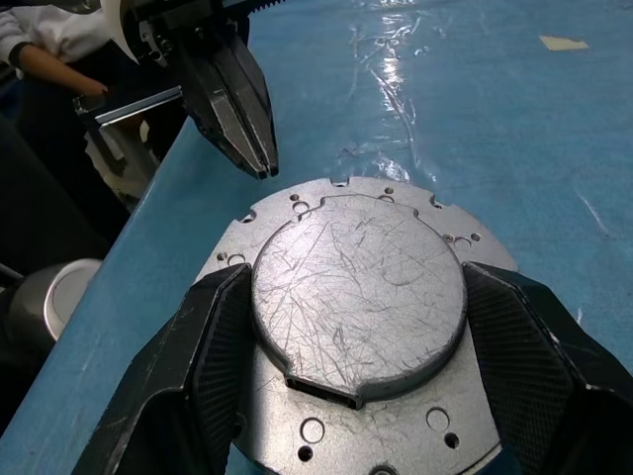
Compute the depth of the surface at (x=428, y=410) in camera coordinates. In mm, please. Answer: roughly 81mm
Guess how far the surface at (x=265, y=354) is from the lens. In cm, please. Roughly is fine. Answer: roughly 9cm
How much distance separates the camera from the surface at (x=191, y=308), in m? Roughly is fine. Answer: roughly 0.08m
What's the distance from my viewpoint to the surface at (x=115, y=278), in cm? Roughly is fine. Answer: roughly 19cm
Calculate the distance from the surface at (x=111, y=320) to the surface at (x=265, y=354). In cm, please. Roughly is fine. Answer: roughly 12cm
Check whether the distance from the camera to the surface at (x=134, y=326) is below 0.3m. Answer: yep
